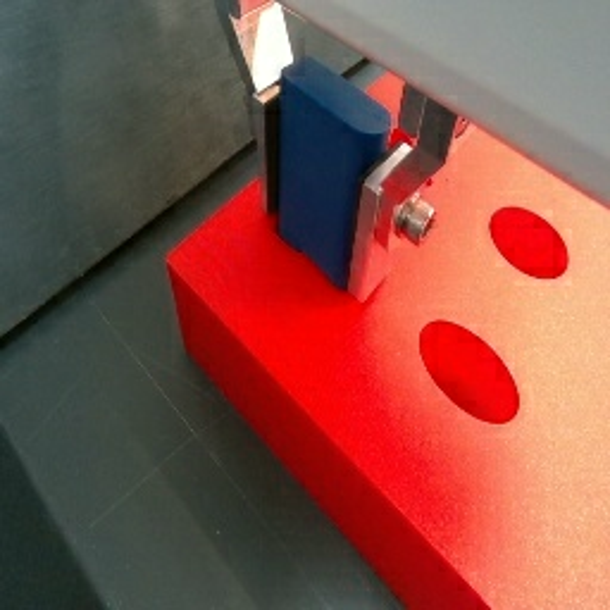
**Which object, pixel (396, 458) or pixel (213, 246), has more distance to the camera?**
pixel (213, 246)

**Guess how far pixel (237, 549) is from the lens. I need it in inches.**
Looks like 5.6 in.

**Between pixel (575, 542) and pixel (203, 182), which is nearer the lens?**
That's pixel (575, 542).

**What distance is pixel (129, 584) from the camera at? I need it in inches.**
Approximately 5.3 in.

**For this image, determine the depth of pixel (189, 339). I need it in inches.**
The camera is 6.6 in from pixel (189, 339).

